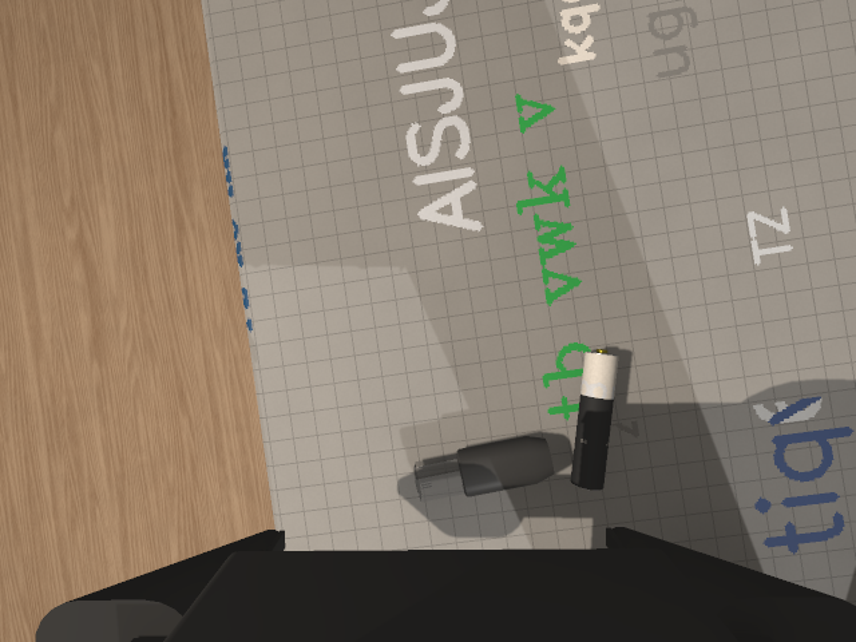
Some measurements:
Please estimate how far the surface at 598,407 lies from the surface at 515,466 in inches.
1.3
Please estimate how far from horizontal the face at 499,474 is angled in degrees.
1
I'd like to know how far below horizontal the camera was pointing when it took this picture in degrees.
87
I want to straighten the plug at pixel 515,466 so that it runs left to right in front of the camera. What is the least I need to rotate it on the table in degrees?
12
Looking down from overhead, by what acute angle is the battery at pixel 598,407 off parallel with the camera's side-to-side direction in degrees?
83
